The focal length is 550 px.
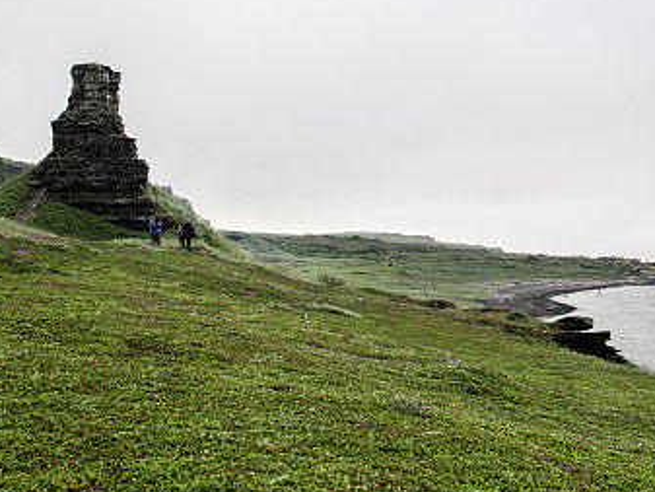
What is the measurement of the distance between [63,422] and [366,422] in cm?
726

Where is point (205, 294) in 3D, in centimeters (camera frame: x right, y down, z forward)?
(-774, 305, 3471)

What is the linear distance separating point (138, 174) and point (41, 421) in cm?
7100

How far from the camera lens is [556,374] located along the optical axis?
30109 millimetres

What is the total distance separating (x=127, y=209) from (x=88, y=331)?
60.7 m

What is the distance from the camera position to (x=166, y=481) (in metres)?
9.74

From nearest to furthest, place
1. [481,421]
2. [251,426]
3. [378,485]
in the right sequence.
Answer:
1. [378,485]
2. [251,426]
3. [481,421]

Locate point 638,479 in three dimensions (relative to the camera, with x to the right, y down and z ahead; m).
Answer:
(7.45, 5.59, 13.34)

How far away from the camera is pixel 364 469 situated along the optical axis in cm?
1156

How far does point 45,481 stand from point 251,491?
339cm

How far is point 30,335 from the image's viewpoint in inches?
701

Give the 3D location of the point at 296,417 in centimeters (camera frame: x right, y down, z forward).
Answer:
(-80, 434, 1410)

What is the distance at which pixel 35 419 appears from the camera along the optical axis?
11448 mm

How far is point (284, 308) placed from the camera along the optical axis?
120ft

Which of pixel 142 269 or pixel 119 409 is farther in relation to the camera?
pixel 142 269

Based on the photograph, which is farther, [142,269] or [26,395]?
[142,269]

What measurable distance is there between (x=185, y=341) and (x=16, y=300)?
26.0 feet

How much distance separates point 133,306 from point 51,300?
346 cm

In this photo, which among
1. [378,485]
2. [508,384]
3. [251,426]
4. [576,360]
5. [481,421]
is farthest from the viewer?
[576,360]

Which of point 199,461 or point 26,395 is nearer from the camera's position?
point 199,461

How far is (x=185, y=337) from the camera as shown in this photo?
68.1 feet

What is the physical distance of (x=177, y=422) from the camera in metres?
12.3

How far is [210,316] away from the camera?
89.4 feet
